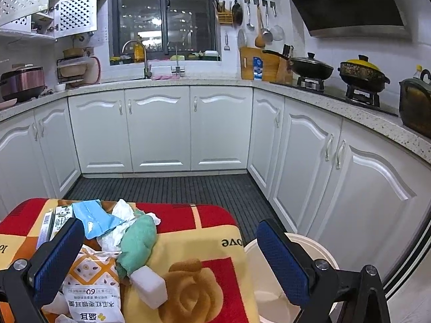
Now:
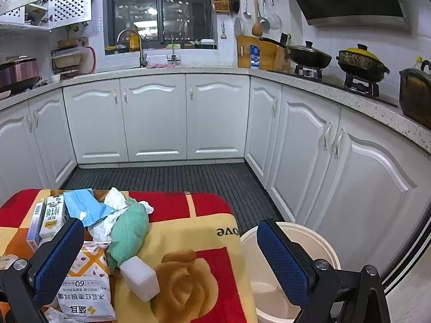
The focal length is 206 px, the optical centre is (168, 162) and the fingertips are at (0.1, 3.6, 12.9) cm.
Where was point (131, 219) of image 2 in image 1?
[140, 230]
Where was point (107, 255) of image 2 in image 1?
[117, 265]
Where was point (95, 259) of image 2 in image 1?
[106, 268]
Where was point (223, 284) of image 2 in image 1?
[228, 292]
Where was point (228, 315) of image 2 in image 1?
[233, 321]
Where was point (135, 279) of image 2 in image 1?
[145, 287]
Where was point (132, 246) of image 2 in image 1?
[141, 256]
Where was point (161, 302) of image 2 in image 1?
[169, 309]
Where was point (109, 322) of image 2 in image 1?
out of view
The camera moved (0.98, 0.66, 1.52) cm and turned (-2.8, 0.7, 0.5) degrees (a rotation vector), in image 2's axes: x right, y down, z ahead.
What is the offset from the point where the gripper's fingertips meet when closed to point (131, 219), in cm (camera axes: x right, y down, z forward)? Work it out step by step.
Same point in image 1: (140, 230)
Lens distortion: small
Corrected for the turn = (140, 230) rotated by (2.8, -0.7, -0.5) degrees = (138, 219)
Shift in x = 138 - 131 = 7 px, too small to triangulate
Estimated depth ≈ 32.1 cm
Right of the camera ≈ -5.9 cm
Down from the camera ≈ 9.3 cm
Offset = (right, down, depth) - fingertips = (-5.9, 9.3, 32.1) - (0.1, 3.6, 12.9) = (-6.0, 5.7, 19.2) cm
Would closing now pinch that exact spot? no
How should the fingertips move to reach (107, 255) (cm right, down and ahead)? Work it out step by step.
Same point in image 1: (117, 265)
Lens distortion: too large to triangulate
Estimated depth ≈ 27.5 cm
Right of the camera ≈ -9.0 cm
Down from the camera ≈ 14.0 cm
Offset = (right, down, depth) - fingertips = (-9.0, 14.0, 27.5) - (0.1, 3.6, 12.9) = (-9.1, 10.4, 14.6) cm
Would closing now pinch that exact spot? no
